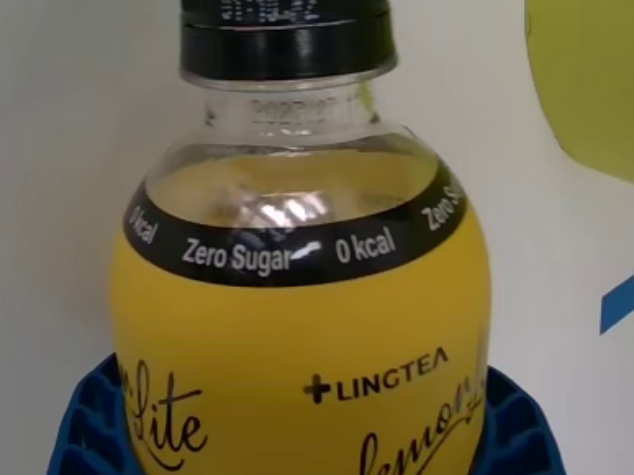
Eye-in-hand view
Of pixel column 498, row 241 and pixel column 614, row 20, pixel column 614, row 20 is higher.
